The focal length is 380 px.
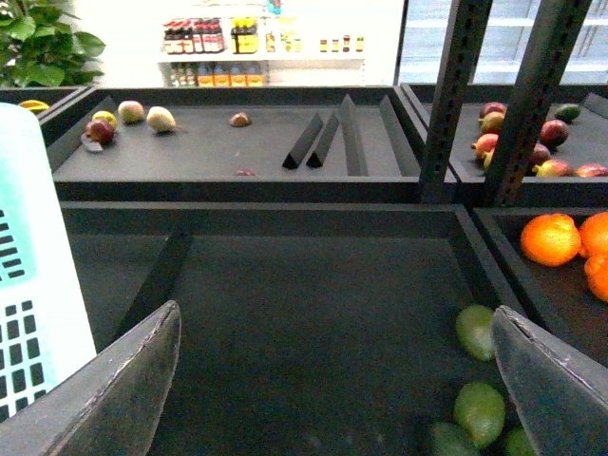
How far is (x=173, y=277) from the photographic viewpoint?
0.714 meters

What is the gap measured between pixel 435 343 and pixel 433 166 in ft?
1.131

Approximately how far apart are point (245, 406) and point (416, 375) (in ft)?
0.805

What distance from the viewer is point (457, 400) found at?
0.480 m

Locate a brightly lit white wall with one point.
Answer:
[124,37]

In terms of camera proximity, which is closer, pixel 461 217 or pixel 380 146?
pixel 461 217

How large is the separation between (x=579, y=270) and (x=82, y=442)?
85.2 centimetres

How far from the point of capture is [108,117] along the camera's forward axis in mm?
1251

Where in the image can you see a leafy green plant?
(43, 43)

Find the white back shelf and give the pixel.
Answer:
(266,62)

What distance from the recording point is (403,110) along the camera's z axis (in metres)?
1.232

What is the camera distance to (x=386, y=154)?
111.7 cm

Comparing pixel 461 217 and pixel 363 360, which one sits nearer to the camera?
pixel 363 360

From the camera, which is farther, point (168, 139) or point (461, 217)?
point (168, 139)

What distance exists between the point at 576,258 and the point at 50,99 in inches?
70.42

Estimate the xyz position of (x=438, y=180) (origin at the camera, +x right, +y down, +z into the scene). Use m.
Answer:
(0.271, -0.106, 0.763)

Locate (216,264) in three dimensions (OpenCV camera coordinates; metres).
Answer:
(-0.174, 0.063, 0.745)

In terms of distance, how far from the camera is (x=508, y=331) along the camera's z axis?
9.2cm

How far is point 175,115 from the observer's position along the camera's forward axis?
142.2cm

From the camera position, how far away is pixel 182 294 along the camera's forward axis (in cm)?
68.0
